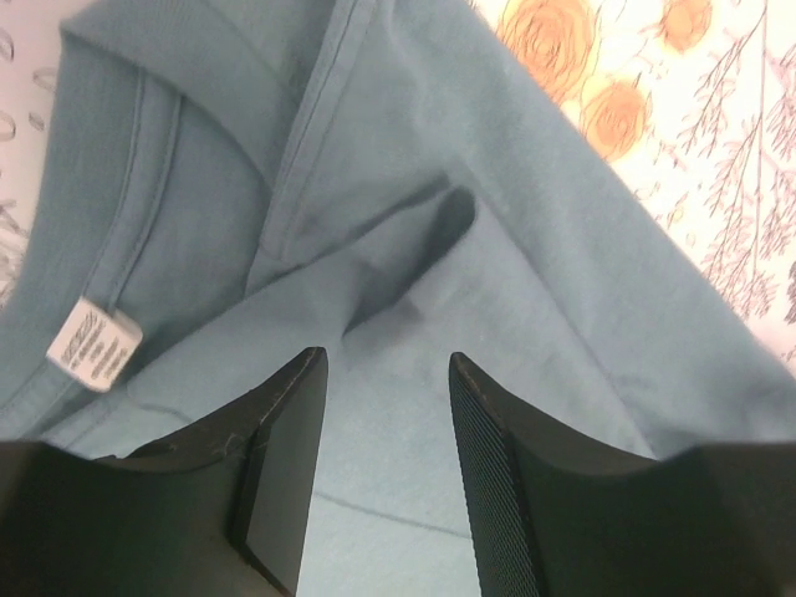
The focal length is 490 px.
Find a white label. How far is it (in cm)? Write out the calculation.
Location: (95, 345)
Edge pixels: (63, 325), (125, 363)
Apparent size = √((125 - 63)² + (363 - 325)²) = 73 px
Actual size ≈ 2.1 cm
Depth = focal length · actual size / apparent size = 490 · 2.1 / 73 = 14.1 cm
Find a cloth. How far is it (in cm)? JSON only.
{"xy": [382, 198], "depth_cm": 16.4}
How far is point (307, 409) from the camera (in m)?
0.119
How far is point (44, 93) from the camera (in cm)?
12.4
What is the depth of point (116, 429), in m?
0.166
